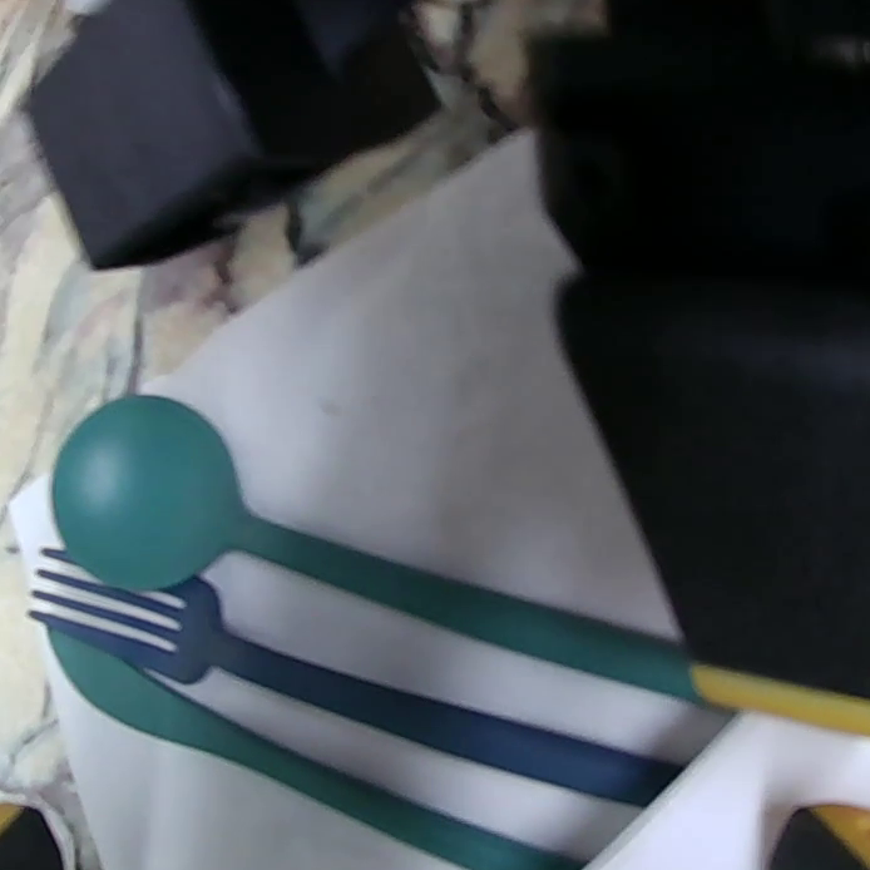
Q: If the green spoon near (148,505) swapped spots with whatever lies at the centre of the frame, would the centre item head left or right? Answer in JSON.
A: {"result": "left"}
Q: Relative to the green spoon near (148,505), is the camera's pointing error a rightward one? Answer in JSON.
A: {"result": "yes"}
